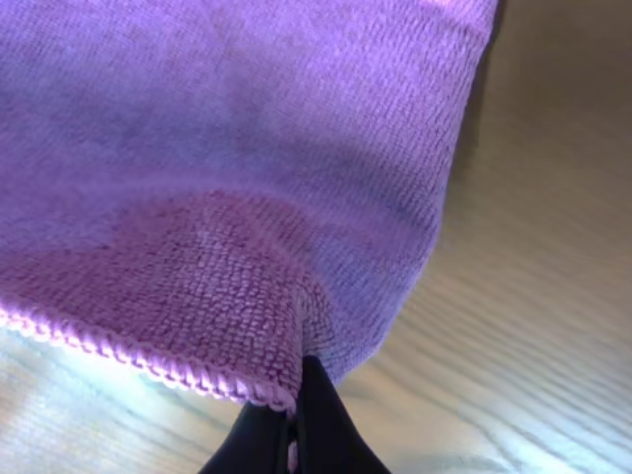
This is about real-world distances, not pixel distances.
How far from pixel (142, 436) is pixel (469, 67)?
~225 millimeters

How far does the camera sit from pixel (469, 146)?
~152 millimeters

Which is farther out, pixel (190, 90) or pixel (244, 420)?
pixel (190, 90)

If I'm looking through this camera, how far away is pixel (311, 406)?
~70 millimeters

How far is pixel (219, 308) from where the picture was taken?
~94 millimeters

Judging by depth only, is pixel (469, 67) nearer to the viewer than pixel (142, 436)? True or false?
true

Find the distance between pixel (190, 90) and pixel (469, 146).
~98 millimeters

